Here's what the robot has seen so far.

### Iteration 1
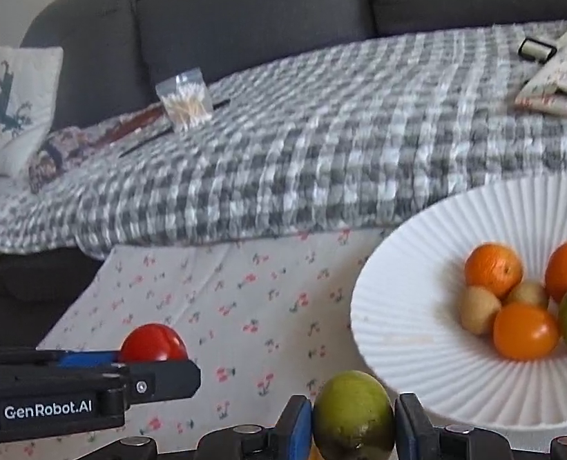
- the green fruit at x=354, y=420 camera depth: 12cm
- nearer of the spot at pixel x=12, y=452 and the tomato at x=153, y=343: the tomato at x=153, y=343
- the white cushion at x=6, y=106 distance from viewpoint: 128cm
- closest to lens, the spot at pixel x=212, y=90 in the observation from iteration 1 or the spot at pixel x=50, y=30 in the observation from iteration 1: the spot at pixel x=212, y=90 in the observation from iteration 1

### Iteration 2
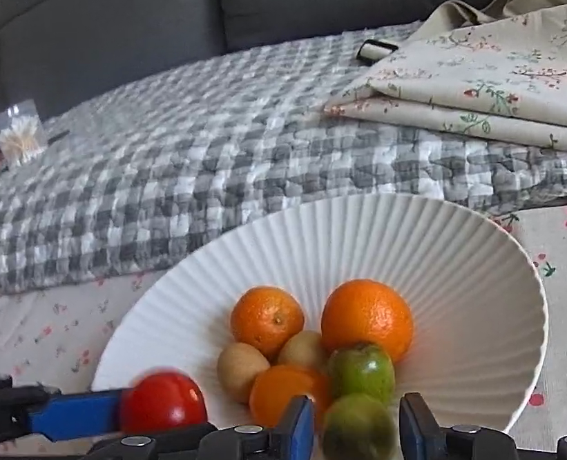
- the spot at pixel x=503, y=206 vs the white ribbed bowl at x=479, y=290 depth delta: 6cm
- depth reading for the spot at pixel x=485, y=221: 24cm
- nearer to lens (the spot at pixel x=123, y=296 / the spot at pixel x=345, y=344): the spot at pixel x=345, y=344

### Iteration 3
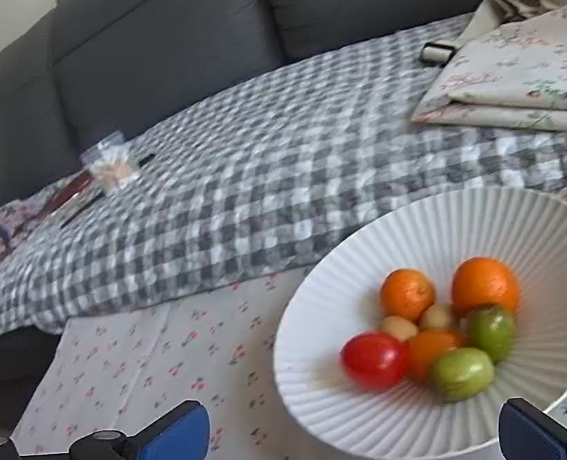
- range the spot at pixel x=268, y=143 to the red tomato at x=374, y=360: 35cm
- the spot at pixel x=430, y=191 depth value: 40cm
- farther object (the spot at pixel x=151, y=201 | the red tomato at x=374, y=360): the spot at pixel x=151, y=201
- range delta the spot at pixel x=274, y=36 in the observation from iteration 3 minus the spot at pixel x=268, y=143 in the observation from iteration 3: 38cm
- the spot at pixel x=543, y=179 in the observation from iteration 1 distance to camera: 34cm
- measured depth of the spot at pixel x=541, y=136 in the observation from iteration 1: 38cm
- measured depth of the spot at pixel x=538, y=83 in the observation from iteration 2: 34cm
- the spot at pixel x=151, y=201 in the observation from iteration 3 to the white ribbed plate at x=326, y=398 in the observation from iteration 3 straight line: 39cm
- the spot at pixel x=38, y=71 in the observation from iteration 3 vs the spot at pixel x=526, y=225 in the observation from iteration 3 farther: the spot at pixel x=38, y=71 in the observation from iteration 3
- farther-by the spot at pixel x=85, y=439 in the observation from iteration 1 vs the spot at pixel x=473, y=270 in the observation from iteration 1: 6cm
